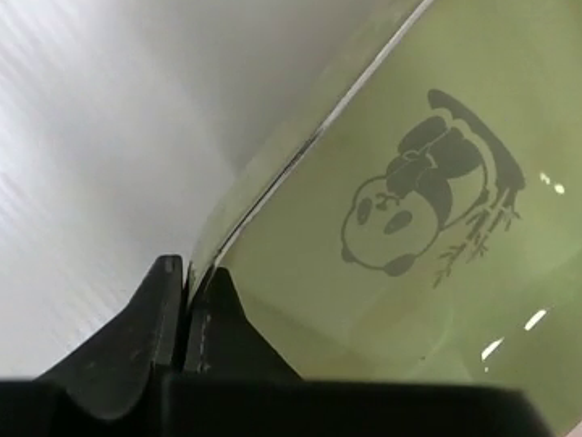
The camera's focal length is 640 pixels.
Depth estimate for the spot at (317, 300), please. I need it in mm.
179
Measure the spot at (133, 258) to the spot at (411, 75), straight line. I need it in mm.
96
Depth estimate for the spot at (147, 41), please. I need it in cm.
16.6
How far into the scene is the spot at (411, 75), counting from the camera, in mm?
165
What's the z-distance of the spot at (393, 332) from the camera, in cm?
19.3
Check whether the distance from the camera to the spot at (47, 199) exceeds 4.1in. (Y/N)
Y
